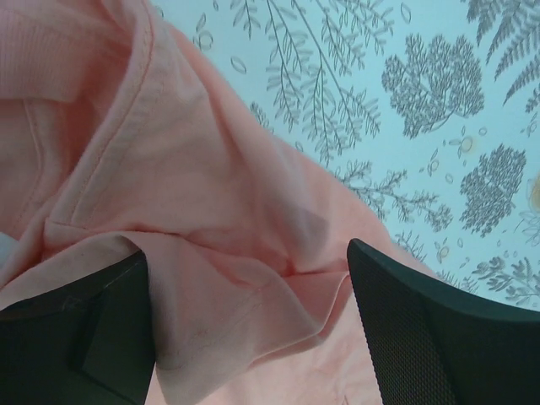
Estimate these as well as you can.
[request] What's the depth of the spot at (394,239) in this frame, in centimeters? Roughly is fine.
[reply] 20 cm
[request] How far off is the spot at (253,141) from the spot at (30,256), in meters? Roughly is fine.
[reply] 0.10 m
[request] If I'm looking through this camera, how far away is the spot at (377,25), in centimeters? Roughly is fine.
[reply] 16 cm
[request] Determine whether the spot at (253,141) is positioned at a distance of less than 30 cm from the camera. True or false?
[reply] true
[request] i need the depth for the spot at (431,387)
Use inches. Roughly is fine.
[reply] 3 in
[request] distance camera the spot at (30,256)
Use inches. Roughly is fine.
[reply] 5 in
